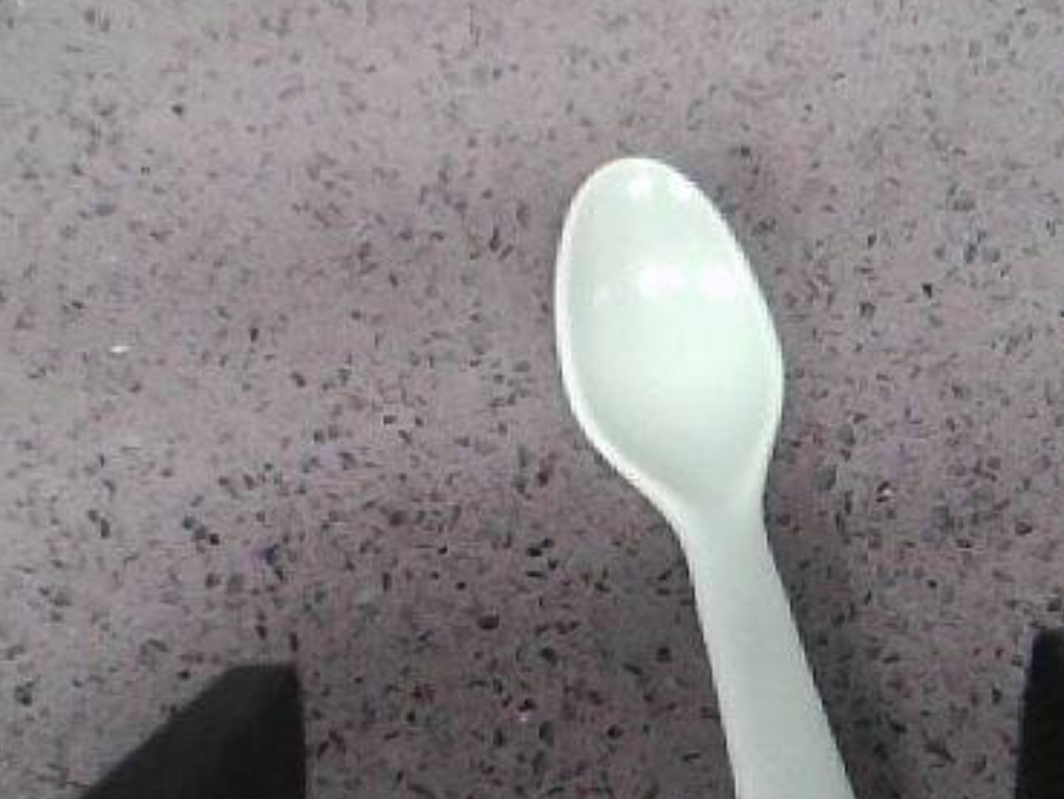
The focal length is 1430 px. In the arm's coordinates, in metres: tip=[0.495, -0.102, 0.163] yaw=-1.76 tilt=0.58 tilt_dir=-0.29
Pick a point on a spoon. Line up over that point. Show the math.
Spoon: pixel (733, 618)
Going straight down, the gripper lands at: (592, 713)
Offset right in the image ≈ 0.021 m
Offset up in the image ≈ 0.015 m
Image right, in the arm's axes = (cos(yaw), sin(yaw)) = (cos(-1.76), sin(-1.76)) = (-0.188, -0.982)
Image up, in the arm's axes = (-sin(yaw), cos(yaw)) = (0.982, -0.188)
Move = offset right × image right + offset up × image up = 0.021 × (-0.188, -0.982) + 0.015 × (0.982, -0.188) = (0.011, -0.023) m
New position = tip + move = (0.495, -0.102) + (0.011, -0.023) = (0.506, -0.125) m
Distance to move = √(0.011² + (-0.023)²) = 0.025 m
Lined up to begin with (within 0.02 m)? 0.025 ≥ 0.02, so no
